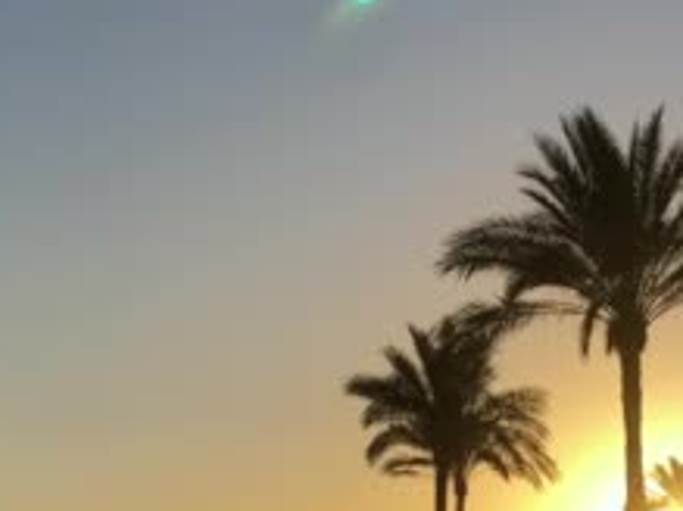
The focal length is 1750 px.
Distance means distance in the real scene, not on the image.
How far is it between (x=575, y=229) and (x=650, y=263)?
4.11 ft

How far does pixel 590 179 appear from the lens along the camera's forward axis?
25.6m

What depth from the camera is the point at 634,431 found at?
990 inches

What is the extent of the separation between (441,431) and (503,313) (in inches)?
806

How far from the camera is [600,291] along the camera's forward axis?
26.1 meters

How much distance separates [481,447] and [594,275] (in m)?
23.0

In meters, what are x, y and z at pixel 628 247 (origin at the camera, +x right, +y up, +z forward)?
(4.23, 0.12, 25.52)

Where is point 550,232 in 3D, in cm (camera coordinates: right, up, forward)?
(315, 36, 2615)

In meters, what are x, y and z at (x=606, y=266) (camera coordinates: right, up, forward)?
(3.94, -0.16, 25.72)

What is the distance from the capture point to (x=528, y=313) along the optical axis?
2711 cm

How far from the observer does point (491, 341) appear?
91.7 feet

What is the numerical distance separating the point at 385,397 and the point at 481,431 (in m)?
2.87

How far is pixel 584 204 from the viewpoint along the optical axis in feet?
84.2

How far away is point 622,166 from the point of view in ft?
83.5

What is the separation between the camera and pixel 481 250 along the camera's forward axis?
86.8 feet

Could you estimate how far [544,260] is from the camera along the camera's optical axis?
26087 mm
